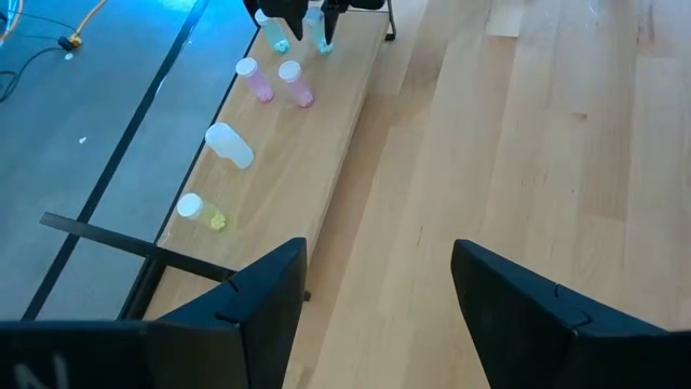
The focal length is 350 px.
Q1. In a NumPy image array indexed as img[row, col] with row 0 at the top, is the row index of the white bottle located at (227,144) smaller than that of the small white-capped medicine bottle located at (288,69)?
A1. no

Q2. Which of the gripper's sides, right or left, faces the small white-capped medicine bottle located at (288,69) from the wrist camera's view?
A2. left

Q3. To drag a selection box from the center of the yellowish bottle located at (198,210) to the center of the white bottle located at (227,144) in top-origin pixel coordinates, would the y displacement be positive or negative?
A3. negative

